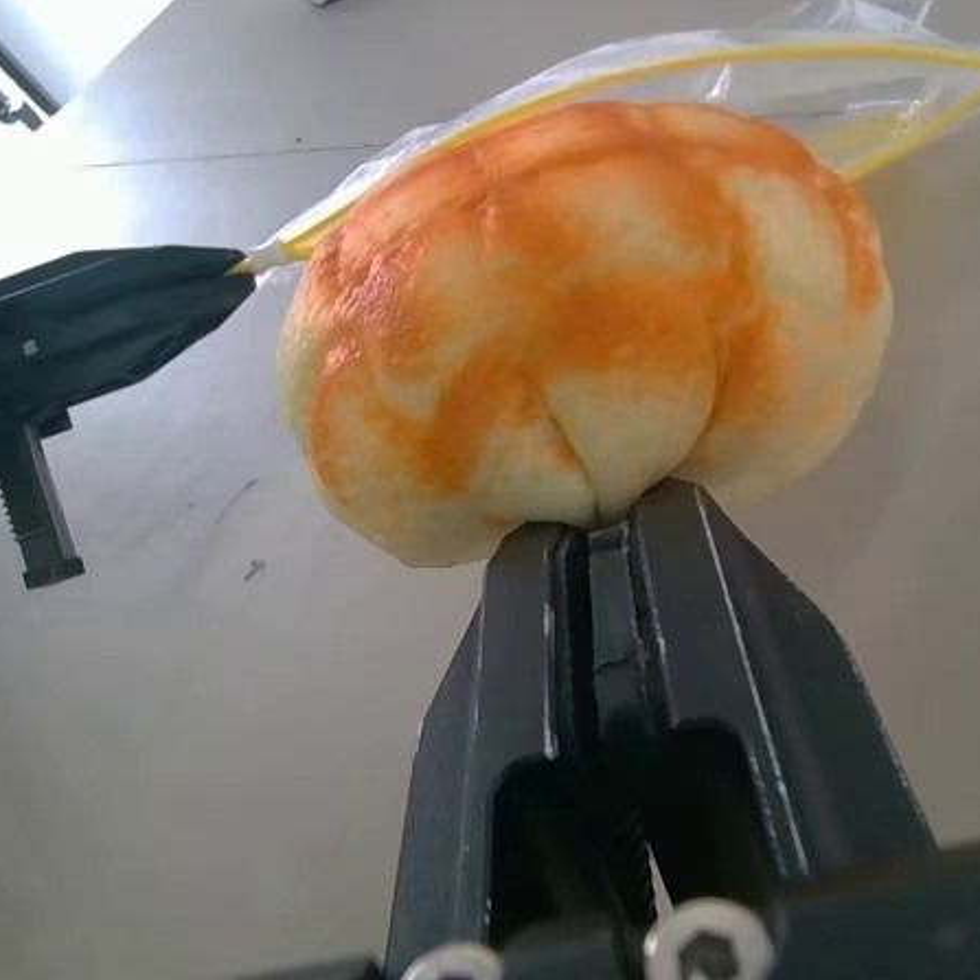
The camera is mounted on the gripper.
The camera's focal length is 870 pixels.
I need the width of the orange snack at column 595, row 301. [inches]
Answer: Roughly 1.6 in.
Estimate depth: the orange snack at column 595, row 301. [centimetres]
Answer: Its depth is about 7.9 cm.
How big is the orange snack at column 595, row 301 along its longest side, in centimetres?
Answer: My estimate is 6.7 cm.
